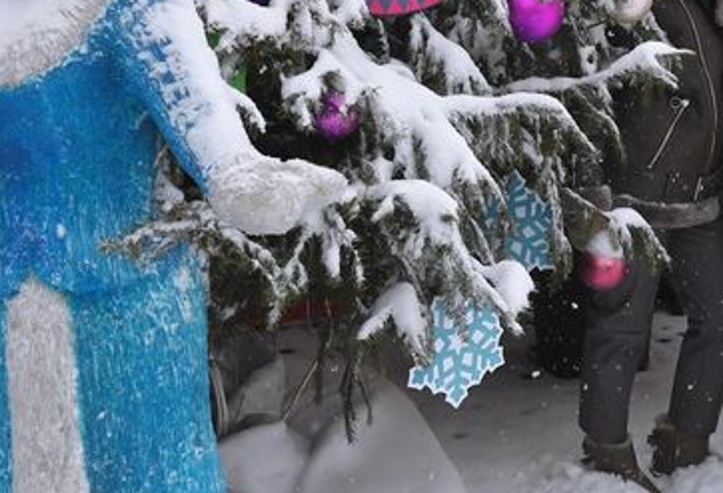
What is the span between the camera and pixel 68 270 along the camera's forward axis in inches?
84.1

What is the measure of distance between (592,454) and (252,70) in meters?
1.59

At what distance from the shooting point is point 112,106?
6.98ft

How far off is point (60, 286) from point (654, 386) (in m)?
2.56

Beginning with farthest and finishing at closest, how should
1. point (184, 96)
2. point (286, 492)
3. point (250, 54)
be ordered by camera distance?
point (286, 492) > point (250, 54) > point (184, 96)

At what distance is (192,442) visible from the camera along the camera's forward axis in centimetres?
227

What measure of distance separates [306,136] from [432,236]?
0.43 meters

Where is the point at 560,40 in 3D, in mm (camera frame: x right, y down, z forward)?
(484, -501, 2974)

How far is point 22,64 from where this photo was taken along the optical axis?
6.84ft

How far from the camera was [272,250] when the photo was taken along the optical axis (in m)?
2.52

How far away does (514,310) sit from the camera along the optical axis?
2444 mm

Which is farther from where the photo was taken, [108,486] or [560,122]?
[560,122]

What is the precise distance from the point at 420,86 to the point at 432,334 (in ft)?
1.70

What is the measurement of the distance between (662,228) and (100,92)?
5.59 feet

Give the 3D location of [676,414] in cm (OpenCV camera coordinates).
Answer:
(90, 48, 352)

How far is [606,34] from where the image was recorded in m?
3.12

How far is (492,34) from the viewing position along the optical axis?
9.70 ft

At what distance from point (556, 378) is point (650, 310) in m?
0.96

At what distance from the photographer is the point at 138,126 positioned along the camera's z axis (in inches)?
85.1

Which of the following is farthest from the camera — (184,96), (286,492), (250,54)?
(286,492)

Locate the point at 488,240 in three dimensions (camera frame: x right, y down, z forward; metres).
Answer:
(0.29, -0.01, 2.81)

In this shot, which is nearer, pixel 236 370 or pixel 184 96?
pixel 184 96

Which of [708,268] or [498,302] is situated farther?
[708,268]
